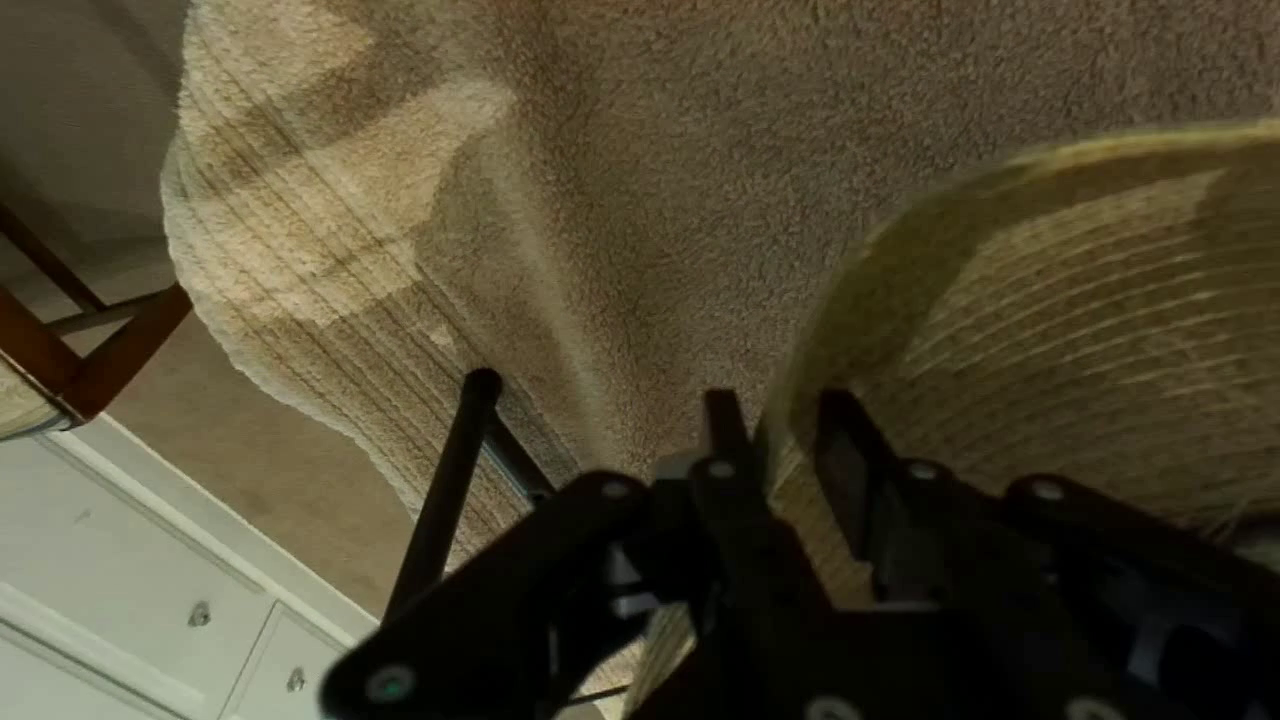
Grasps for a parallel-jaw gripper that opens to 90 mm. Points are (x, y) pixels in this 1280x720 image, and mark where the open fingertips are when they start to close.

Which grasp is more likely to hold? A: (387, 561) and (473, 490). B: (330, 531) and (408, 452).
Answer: A

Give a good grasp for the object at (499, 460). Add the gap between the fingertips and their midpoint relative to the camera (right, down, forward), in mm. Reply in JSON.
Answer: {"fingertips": [[409, 477], [542, 599]], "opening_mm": 85, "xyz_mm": [-65, 72, 292]}

